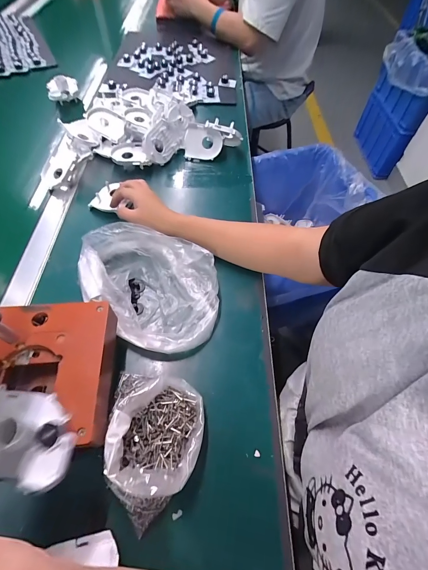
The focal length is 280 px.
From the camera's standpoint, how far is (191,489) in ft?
0.985

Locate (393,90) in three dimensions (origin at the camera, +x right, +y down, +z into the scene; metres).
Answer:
(0.830, -0.898, 1.296)

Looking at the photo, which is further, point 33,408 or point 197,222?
point 197,222

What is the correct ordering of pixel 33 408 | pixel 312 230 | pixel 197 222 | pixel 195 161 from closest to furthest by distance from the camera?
pixel 33 408 < pixel 312 230 < pixel 197 222 < pixel 195 161

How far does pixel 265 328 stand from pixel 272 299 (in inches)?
15.10

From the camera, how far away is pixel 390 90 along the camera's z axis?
4.303 ft

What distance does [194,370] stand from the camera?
1.173 ft

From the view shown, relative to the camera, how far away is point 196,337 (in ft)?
1.193

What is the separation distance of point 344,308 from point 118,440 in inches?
10.38

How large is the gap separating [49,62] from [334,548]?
1158 mm

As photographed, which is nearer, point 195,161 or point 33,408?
point 33,408

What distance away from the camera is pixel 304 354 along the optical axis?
22.17 inches

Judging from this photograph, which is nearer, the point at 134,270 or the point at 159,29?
the point at 134,270

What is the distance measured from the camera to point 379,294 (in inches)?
9.72

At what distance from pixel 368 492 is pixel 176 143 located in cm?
63.0

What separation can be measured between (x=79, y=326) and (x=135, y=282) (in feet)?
0.418

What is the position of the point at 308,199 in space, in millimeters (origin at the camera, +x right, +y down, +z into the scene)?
(325, -295, 965)

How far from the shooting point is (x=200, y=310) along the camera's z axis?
39.8cm

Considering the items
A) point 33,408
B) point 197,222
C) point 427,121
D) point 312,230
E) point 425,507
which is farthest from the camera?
point 427,121

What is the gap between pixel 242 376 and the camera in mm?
361

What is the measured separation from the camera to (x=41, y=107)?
0.827m

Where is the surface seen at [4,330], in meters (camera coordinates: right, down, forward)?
(-0.191, 0.042, 0.252)

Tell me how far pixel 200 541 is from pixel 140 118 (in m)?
0.704
